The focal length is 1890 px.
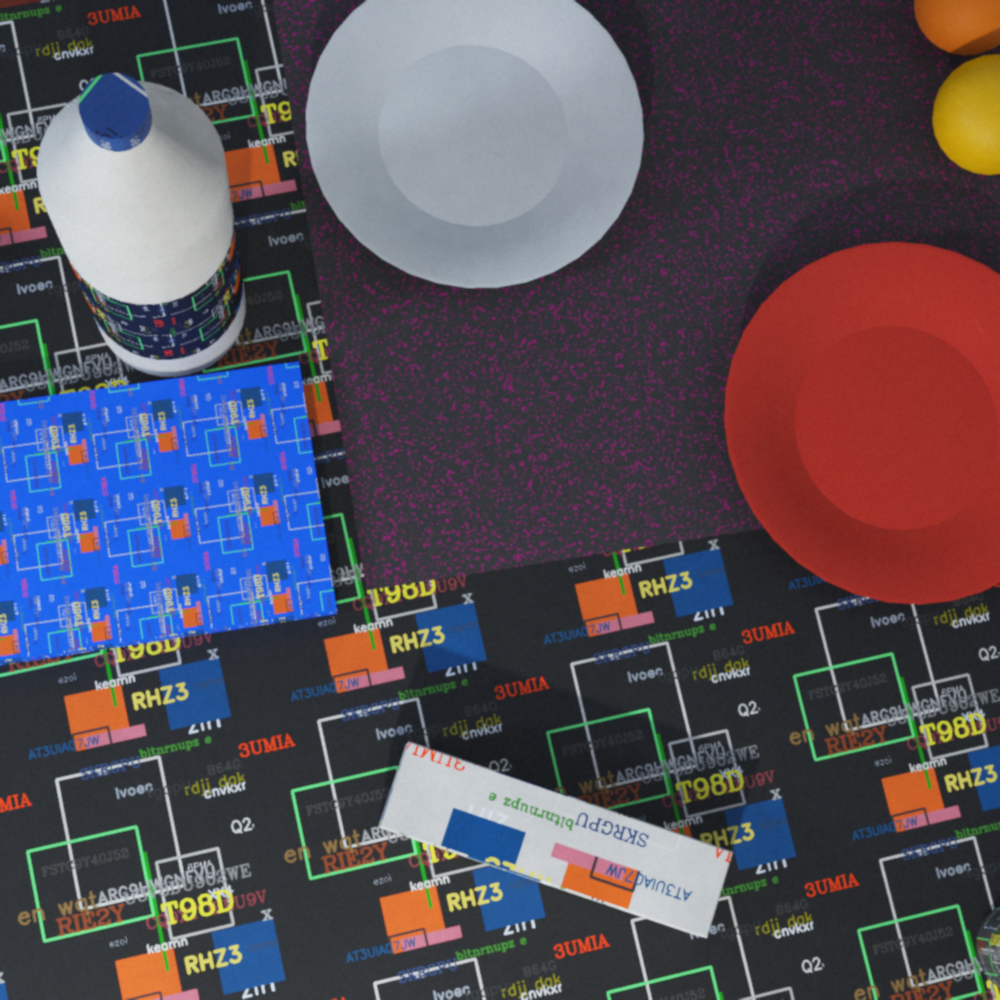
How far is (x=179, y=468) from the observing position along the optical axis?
108.9 cm

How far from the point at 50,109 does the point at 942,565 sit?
0.597 metres

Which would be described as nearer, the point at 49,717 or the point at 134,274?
the point at 134,274

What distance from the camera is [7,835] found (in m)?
1.059

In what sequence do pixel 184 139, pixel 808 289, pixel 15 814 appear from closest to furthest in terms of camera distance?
1. pixel 184 139
2. pixel 15 814
3. pixel 808 289

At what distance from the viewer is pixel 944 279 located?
114.9cm

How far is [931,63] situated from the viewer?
119.2 cm

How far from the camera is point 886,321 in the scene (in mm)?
1154

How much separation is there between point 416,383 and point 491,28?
0.227 m

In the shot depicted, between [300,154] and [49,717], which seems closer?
[49,717]

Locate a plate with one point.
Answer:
(474,135)

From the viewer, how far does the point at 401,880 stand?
1.075 meters

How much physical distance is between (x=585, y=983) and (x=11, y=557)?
0.405 metres

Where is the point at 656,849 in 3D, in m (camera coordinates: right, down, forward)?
(0.087, 0.194, 1.051)

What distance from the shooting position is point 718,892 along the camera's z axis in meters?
1.050

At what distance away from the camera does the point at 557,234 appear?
1135 millimetres

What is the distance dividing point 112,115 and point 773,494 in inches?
18.67

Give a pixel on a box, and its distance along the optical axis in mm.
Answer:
(556,839), 1047 mm

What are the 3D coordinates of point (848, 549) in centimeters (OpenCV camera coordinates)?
(20.6, 2.9, 111.9)
